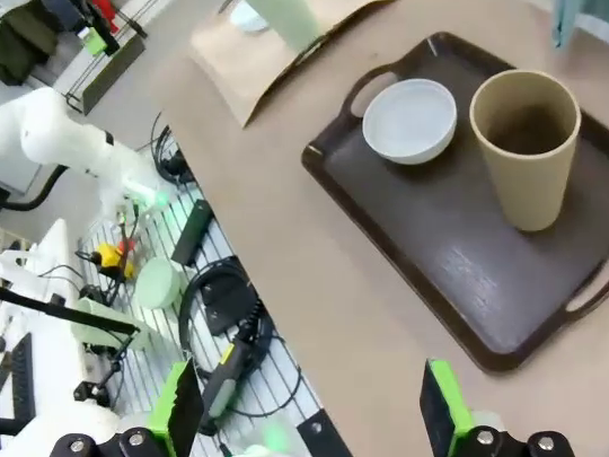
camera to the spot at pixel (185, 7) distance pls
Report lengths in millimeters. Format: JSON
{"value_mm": 3304}
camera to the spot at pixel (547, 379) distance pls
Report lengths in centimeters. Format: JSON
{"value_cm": 32.2}
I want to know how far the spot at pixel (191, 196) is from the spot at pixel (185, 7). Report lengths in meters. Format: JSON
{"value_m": 3.211}
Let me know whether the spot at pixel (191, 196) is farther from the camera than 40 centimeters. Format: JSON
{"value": true}
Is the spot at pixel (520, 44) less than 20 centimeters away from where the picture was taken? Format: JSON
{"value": false}
